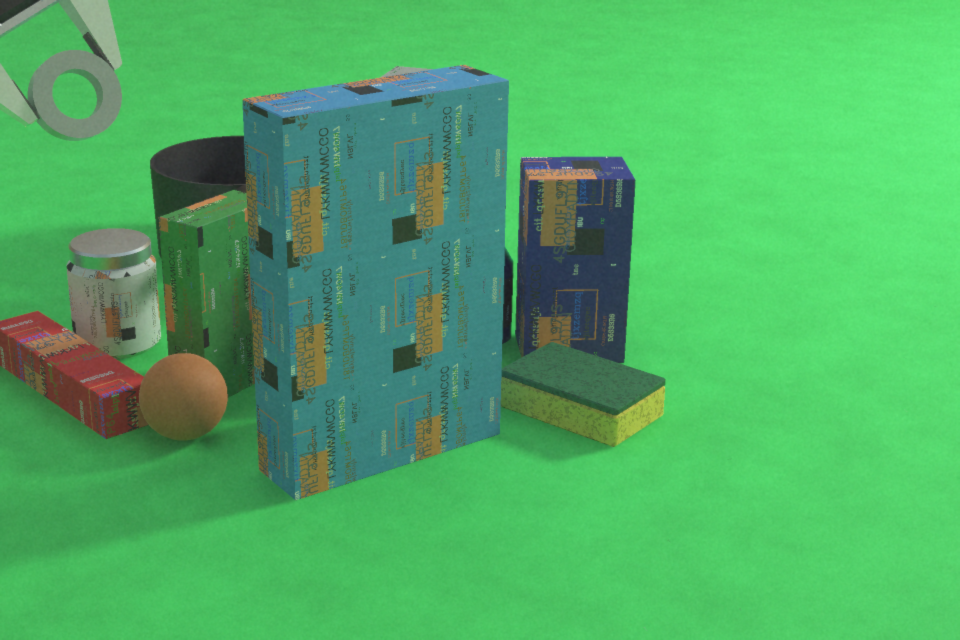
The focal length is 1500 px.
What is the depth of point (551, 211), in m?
1.244
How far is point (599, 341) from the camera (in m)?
1.294
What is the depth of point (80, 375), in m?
1.178
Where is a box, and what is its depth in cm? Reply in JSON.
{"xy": [375, 271], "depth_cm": 105.1}
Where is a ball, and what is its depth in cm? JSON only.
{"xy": [183, 396], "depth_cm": 112.1}
